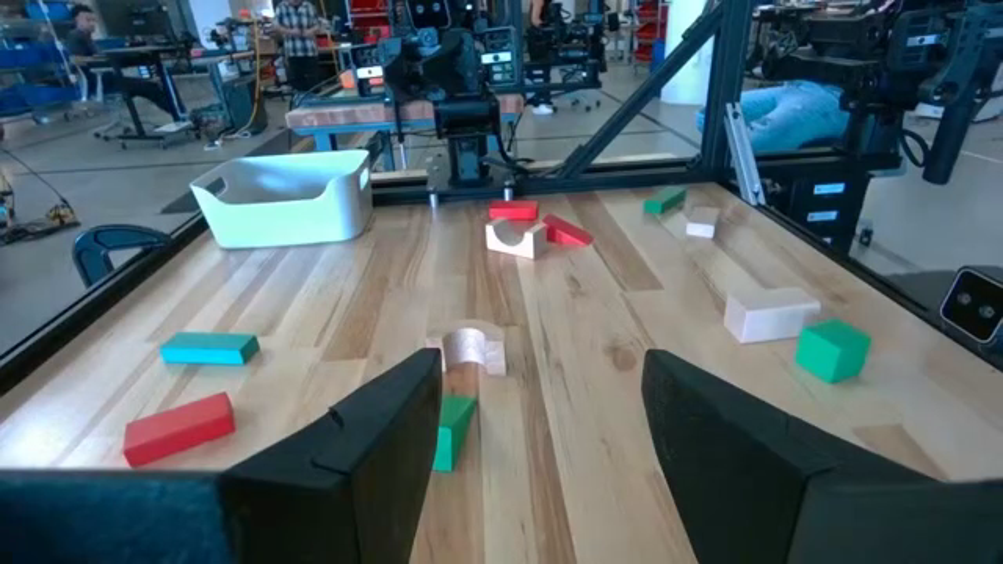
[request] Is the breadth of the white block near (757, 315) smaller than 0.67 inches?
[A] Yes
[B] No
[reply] B
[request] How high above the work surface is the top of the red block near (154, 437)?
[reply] 0.7 inches.
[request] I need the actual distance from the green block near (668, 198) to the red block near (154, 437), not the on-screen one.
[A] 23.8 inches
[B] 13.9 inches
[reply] A
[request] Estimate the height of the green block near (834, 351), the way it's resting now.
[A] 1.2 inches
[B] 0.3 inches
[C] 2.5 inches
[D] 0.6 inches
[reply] A
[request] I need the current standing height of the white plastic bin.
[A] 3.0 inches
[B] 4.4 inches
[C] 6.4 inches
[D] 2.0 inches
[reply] A
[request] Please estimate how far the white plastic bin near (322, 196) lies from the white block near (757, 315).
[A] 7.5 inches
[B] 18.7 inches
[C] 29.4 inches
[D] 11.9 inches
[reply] B
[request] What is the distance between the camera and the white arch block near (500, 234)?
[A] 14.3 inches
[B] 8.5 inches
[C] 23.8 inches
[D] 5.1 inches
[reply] C
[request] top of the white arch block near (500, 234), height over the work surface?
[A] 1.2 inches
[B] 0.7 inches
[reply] B
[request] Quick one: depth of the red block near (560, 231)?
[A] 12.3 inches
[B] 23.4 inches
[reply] B
